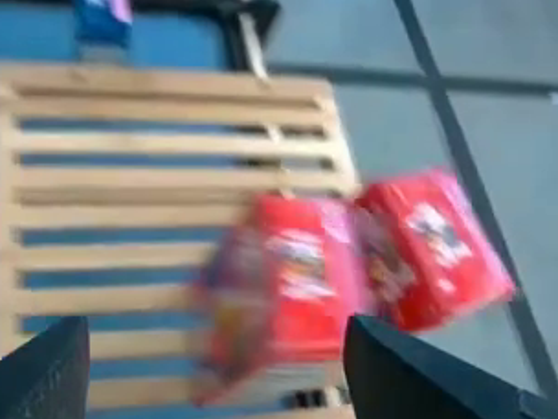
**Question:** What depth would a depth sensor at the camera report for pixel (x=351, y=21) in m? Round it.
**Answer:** 2.2

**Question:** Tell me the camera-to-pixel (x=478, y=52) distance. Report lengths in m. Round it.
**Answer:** 2.4

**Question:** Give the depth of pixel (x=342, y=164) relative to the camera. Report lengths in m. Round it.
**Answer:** 0.5

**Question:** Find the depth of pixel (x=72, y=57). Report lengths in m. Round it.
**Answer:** 0.6

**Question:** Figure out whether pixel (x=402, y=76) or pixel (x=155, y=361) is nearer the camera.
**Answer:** pixel (x=155, y=361)

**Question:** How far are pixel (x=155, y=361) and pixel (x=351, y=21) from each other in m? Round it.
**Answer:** 2.0

